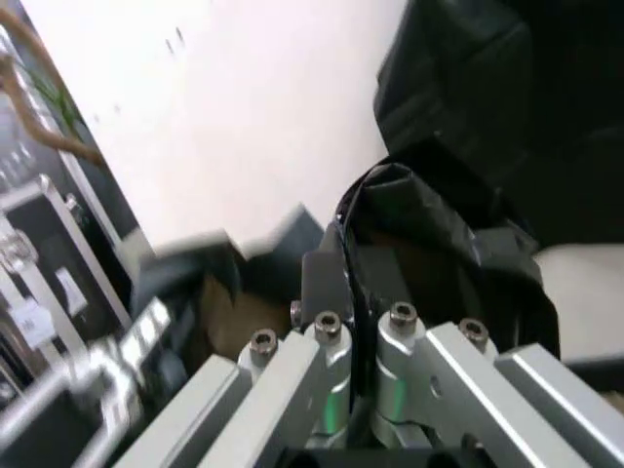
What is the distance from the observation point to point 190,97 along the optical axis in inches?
23.18

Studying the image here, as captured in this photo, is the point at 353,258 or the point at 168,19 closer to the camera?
the point at 353,258

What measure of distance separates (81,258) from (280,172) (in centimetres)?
87.5

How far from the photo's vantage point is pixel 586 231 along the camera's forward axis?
39.3cm

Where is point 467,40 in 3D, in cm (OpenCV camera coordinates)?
(18.7, -17.4, 37.0)

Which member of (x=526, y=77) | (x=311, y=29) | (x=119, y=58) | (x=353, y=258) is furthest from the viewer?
(x=119, y=58)

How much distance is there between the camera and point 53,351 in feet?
3.183

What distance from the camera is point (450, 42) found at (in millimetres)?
377

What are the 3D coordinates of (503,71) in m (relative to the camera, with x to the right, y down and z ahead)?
(0.225, -0.143, 0.363)

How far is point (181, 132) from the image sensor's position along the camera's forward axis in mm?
623

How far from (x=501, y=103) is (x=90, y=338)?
3.928 feet

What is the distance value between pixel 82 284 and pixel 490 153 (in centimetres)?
119.9

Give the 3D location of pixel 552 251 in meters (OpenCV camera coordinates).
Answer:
(0.345, 0.015, 0.444)

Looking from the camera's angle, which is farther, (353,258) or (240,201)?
(240,201)

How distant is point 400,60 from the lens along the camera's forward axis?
40.1cm

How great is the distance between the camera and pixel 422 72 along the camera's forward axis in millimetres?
398

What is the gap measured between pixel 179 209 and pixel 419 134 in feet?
1.698

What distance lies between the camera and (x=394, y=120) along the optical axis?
42.4cm

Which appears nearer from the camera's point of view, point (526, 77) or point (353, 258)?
point (353, 258)

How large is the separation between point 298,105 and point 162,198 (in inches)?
14.88

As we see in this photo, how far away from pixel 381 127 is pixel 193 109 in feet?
1.190

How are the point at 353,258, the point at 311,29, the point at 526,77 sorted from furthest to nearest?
the point at 311,29 > the point at 526,77 > the point at 353,258

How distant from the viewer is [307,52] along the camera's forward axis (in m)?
0.480
